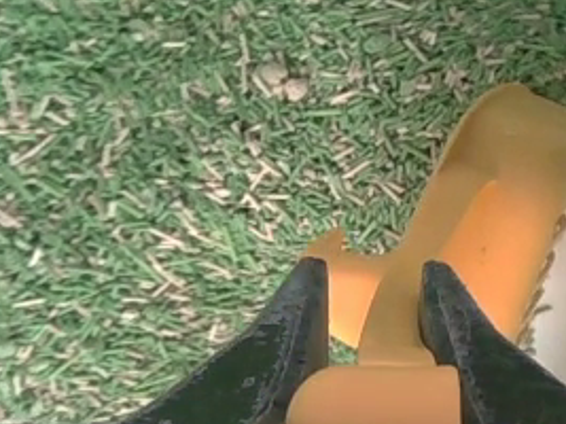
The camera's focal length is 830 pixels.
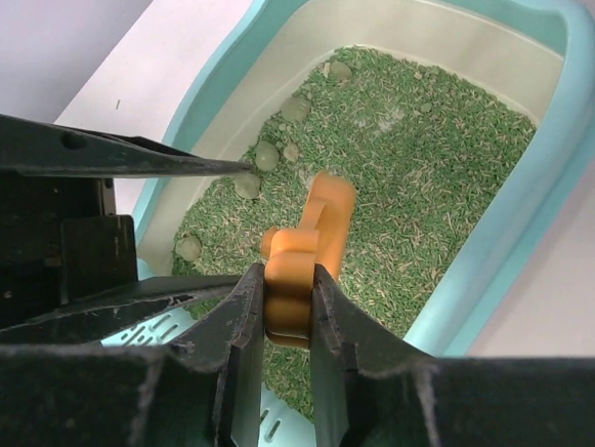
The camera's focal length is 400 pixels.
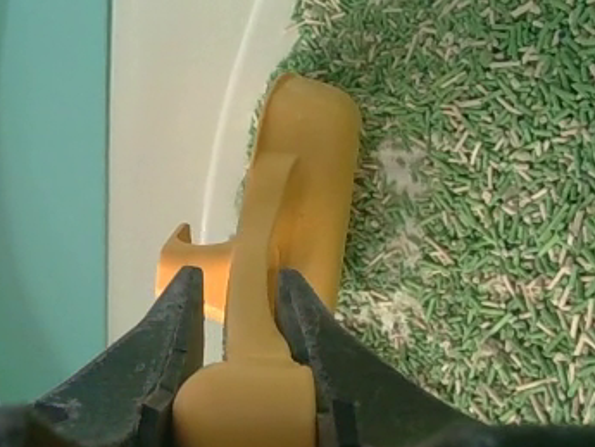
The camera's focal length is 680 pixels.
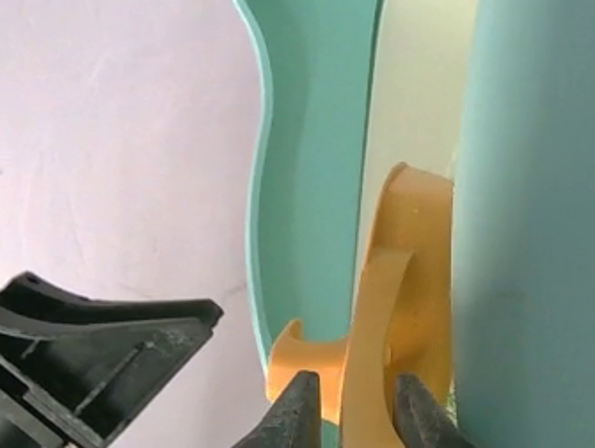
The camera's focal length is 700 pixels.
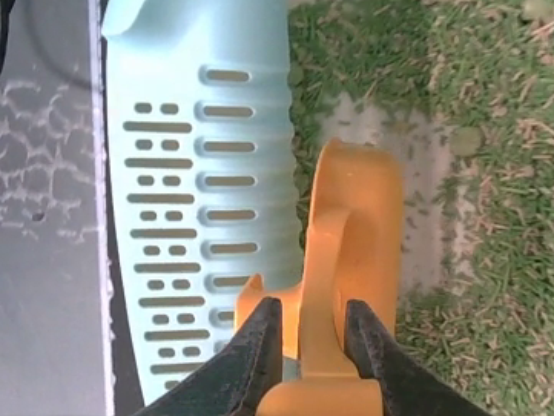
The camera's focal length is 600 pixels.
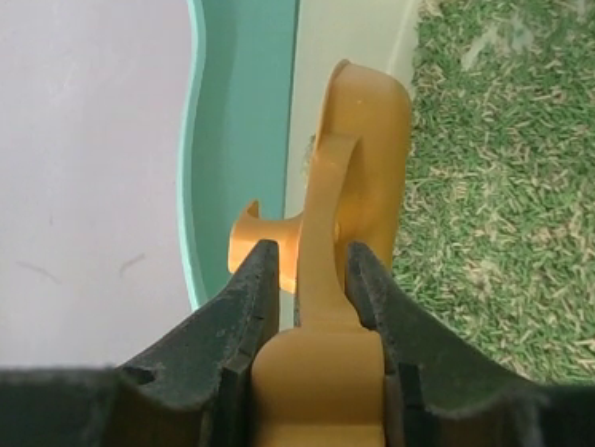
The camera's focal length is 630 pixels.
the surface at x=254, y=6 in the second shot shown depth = 35.9 cm
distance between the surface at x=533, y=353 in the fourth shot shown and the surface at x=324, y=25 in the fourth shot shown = 30.6 cm
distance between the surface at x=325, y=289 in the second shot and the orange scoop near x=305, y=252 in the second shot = 2.0 cm
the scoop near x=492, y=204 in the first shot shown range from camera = 18.4 cm
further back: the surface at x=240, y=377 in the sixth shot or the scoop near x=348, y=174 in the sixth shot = the scoop near x=348, y=174 in the sixth shot
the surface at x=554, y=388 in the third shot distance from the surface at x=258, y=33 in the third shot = 18.1 cm
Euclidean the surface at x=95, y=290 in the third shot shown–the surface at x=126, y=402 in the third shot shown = 18.8 cm
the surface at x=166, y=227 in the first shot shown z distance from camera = 28.1 cm
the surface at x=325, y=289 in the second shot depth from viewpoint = 11.5 cm
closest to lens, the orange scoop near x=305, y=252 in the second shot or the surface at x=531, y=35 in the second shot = the orange scoop near x=305, y=252 in the second shot
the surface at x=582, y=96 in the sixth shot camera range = 27.3 cm
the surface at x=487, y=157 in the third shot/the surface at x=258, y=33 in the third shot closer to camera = the surface at x=487, y=157 in the third shot
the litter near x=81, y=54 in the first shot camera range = 26.5 cm
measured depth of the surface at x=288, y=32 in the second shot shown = 43.1 cm
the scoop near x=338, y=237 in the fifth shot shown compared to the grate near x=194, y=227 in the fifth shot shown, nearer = the scoop
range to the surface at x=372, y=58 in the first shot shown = 25.5 cm
